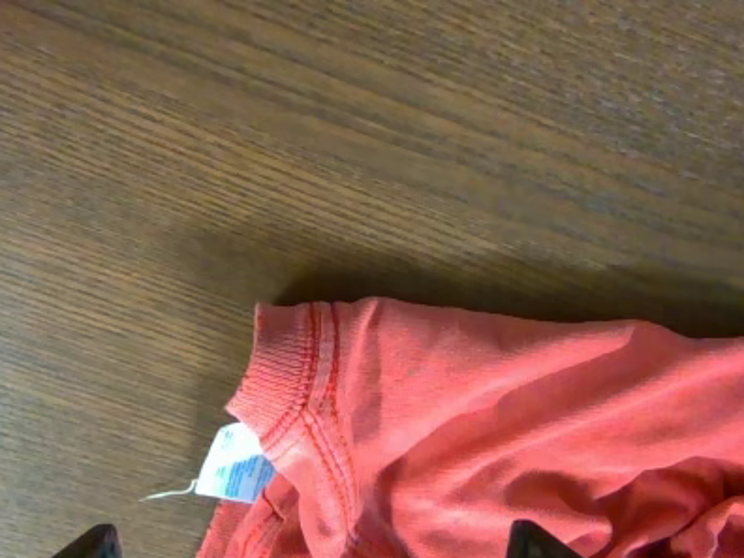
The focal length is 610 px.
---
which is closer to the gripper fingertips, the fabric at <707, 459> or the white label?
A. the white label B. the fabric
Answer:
A.
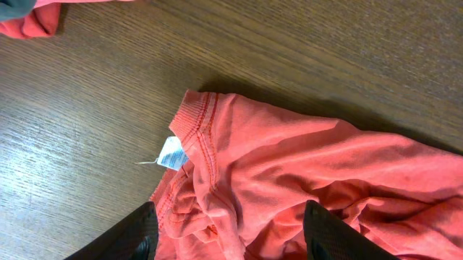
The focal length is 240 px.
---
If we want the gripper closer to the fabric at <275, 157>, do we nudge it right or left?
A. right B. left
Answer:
A.
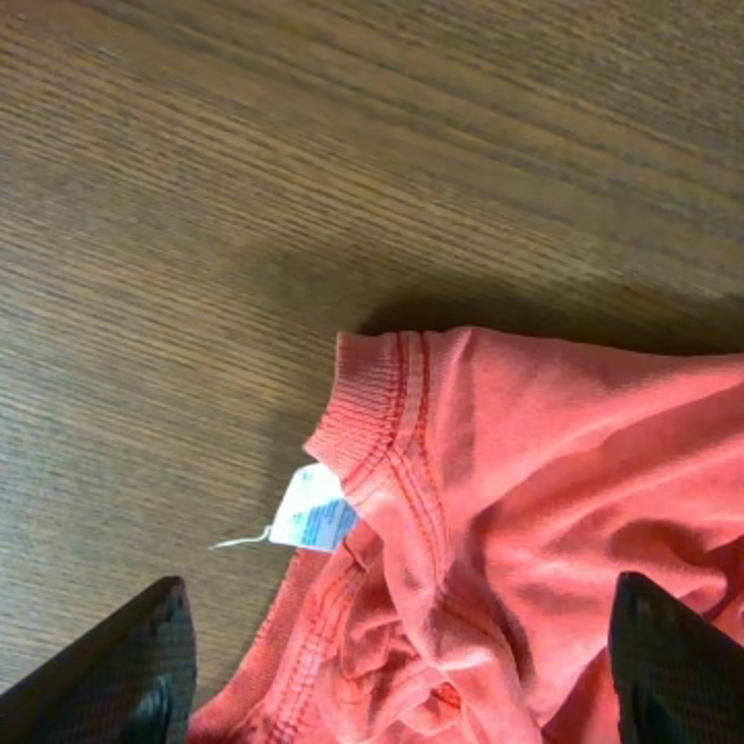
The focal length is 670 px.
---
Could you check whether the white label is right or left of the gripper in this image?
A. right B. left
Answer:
B.
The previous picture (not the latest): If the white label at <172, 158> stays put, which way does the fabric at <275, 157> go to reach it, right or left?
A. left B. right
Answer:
A.
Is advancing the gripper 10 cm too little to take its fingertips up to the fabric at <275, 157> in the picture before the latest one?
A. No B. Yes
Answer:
A.
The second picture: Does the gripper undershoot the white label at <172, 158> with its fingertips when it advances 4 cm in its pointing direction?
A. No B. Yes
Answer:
B.
